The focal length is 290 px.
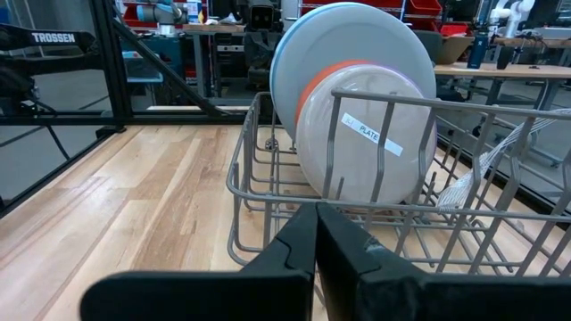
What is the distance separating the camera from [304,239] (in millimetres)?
73

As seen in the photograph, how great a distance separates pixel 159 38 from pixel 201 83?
62.4 centimetres

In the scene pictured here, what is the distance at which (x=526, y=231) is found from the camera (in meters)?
0.377

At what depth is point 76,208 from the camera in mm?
392

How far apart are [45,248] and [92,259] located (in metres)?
0.064

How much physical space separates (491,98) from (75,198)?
368.7cm

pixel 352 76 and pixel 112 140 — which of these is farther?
pixel 112 140

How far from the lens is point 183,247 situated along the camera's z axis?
332 millimetres

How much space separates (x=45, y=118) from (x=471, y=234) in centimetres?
91.9

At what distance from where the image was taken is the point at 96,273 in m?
0.293

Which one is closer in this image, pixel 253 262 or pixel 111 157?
pixel 253 262

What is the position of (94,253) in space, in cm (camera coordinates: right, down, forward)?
(-21.5, 10.2, 31.7)

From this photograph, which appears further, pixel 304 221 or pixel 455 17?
pixel 455 17

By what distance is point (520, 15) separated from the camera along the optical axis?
2829mm

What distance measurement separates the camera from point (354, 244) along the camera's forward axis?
7.0 cm

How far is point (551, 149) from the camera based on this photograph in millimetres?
2758

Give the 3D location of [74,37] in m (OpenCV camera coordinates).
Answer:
(-0.466, -0.273, 0.623)

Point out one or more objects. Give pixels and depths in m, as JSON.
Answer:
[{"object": "pale grey plate", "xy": [362, 146], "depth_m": 0.277}]
